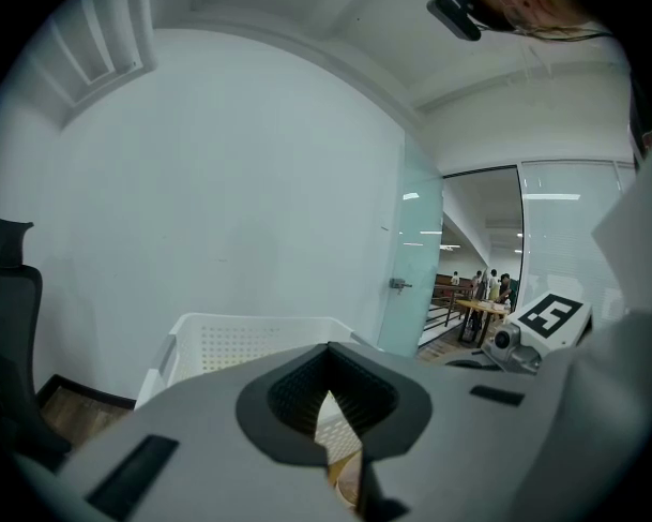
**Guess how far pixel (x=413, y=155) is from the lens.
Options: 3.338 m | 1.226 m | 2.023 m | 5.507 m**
1.226 m

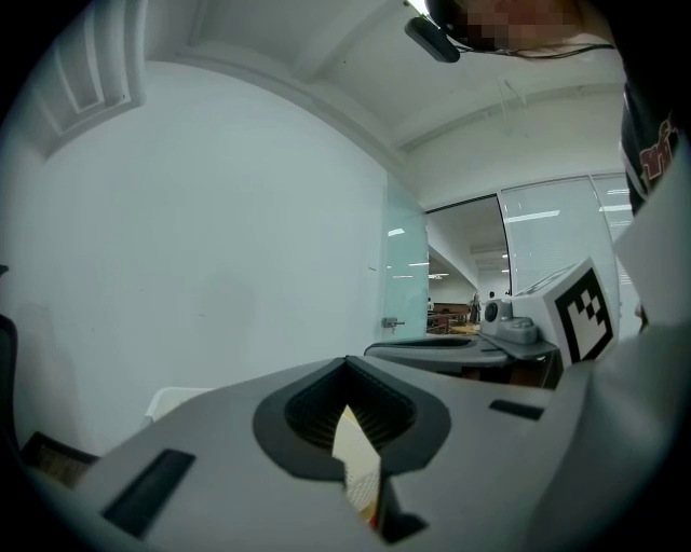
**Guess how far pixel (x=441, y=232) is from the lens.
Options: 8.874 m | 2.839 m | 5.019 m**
2.839 m

